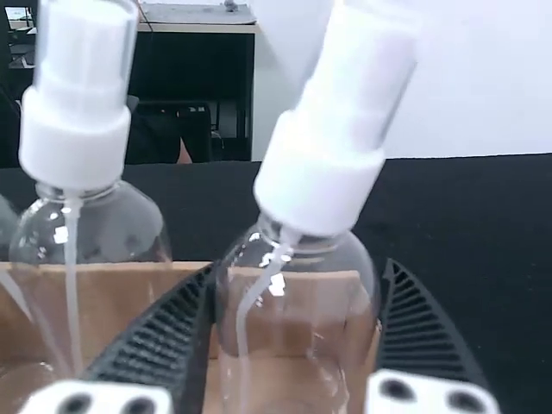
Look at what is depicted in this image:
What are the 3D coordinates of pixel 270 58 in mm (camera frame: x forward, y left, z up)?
(1623, 1, 593)

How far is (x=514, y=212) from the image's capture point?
27.2cm

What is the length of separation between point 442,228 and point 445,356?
194mm

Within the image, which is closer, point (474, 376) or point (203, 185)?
point (474, 376)

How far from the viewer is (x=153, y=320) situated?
0.313 ft

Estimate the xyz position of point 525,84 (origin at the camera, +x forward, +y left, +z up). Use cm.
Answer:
(60.7, -39.4, 18.0)

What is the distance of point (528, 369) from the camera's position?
180 millimetres

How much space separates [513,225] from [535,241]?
0.055 feet

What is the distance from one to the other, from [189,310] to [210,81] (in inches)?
70.68

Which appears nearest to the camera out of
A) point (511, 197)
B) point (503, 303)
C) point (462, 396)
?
point (462, 396)

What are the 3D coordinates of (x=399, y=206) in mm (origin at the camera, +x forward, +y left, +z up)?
(281, -93, -4)

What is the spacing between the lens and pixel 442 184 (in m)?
0.30

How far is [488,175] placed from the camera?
1.013 feet

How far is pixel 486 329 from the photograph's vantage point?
20.0 centimetres

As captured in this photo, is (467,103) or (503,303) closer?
(503,303)

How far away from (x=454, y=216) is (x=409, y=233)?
0.04 meters

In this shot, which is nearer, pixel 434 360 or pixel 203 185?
pixel 434 360

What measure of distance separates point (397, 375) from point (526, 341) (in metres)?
0.16

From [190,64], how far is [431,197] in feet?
5.34

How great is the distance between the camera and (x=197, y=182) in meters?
0.30

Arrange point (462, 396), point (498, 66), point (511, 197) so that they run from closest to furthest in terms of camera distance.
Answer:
1. point (462, 396)
2. point (511, 197)
3. point (498, 66)

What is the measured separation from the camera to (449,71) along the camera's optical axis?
0.72 m

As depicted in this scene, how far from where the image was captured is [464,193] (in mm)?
289
